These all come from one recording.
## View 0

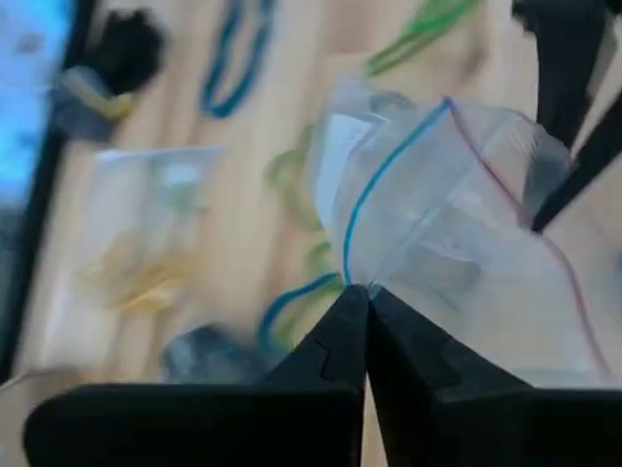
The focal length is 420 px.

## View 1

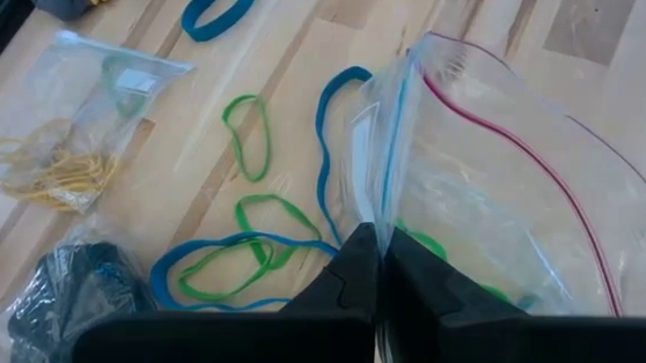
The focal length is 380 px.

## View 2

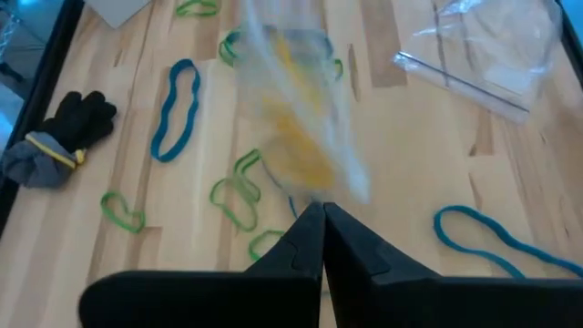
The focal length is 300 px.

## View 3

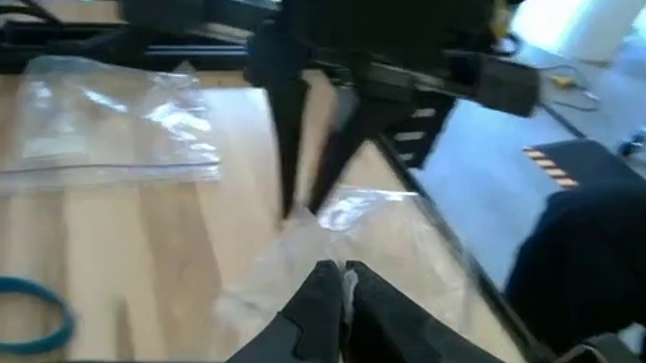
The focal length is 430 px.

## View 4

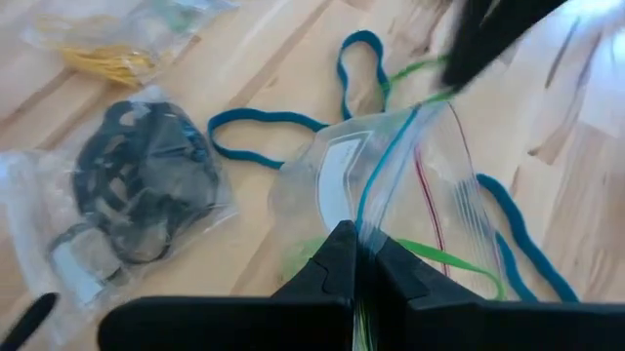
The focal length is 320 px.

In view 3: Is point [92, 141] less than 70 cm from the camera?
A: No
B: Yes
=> B
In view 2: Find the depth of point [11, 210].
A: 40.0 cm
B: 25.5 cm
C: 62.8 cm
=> A
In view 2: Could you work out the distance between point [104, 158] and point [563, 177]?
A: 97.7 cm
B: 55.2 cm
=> B
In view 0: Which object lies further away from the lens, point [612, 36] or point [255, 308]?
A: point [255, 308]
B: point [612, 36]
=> A
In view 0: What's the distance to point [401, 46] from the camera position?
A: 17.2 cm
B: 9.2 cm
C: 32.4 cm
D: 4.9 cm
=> C
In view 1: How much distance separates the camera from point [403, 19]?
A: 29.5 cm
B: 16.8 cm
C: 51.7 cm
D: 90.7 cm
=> A
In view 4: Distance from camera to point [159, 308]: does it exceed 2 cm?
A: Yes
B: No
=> A
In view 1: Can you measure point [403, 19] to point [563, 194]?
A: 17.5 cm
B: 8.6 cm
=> A
